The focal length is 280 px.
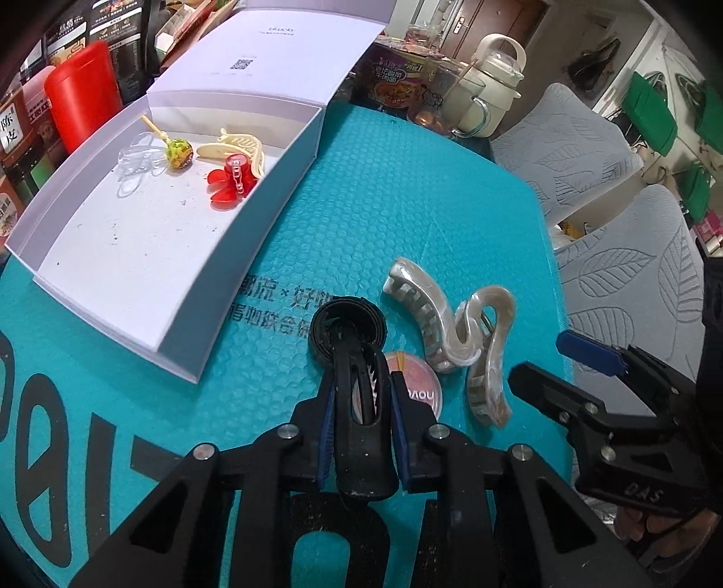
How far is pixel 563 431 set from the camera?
0.18 meters

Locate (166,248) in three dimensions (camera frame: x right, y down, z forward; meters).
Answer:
(-0.141, -0.042, 0.163)

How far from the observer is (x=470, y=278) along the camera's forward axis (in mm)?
218

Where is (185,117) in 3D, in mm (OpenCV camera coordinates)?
(-187, -201, 201)

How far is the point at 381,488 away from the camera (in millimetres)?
79

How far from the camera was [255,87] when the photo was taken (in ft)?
0.59

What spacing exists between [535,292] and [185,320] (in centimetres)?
27.6

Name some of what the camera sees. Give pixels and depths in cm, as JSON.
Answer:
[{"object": "pink round compact", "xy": [420, 389], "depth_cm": 15.8}, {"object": "open white box", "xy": [253, 190], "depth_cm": 13.4}, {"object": "black hair clip", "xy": [357, 385], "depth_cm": 11.2}]

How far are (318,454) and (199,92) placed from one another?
0.31 m

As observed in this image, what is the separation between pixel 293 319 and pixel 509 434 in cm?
17.5

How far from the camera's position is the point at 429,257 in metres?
0.22

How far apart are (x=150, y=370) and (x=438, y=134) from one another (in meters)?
0.41

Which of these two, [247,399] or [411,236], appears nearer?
[247,399]

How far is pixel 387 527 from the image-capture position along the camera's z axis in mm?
128

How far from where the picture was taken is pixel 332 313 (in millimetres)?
148

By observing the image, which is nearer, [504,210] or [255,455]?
[255,455]

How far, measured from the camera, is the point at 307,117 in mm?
199
